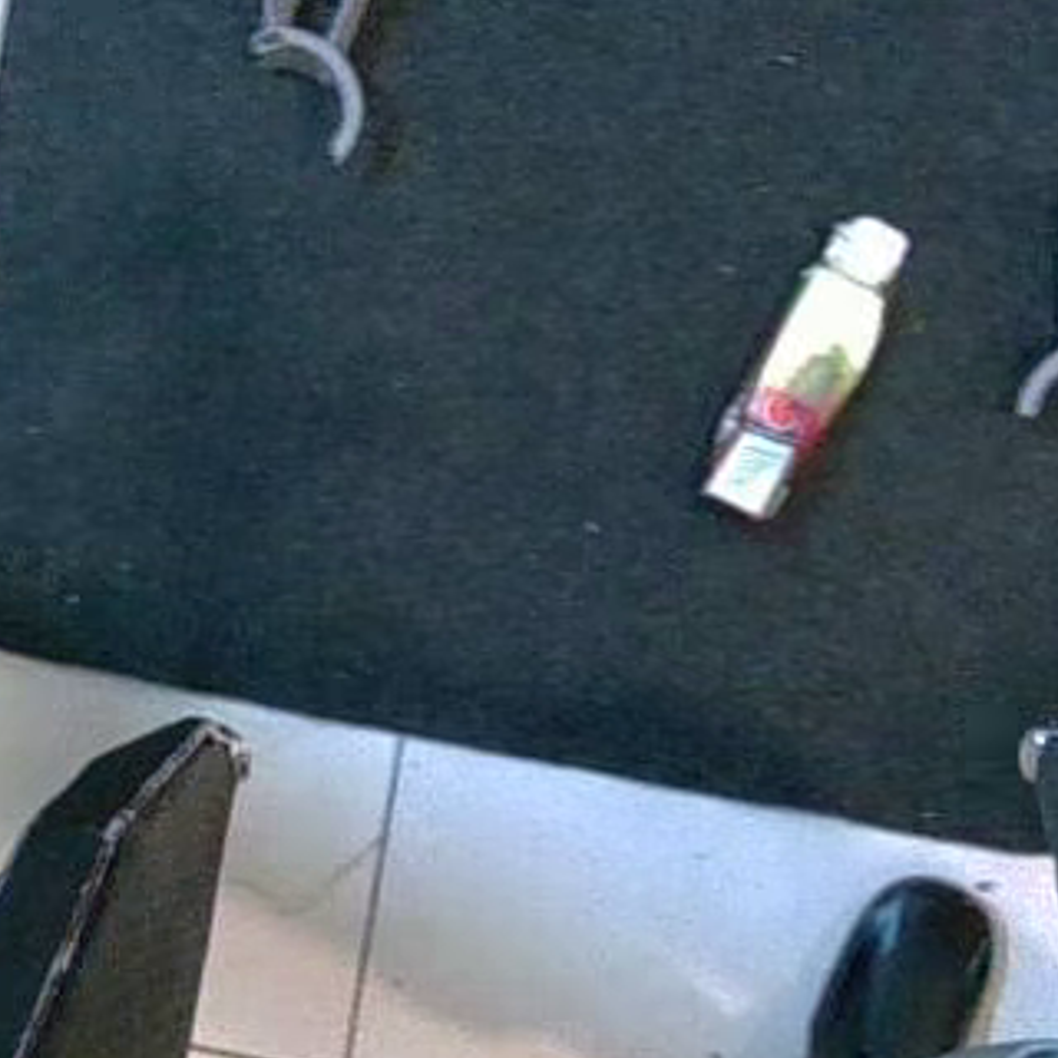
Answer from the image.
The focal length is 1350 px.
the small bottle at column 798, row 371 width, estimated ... 5 cm
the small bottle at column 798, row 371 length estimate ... 16 cm
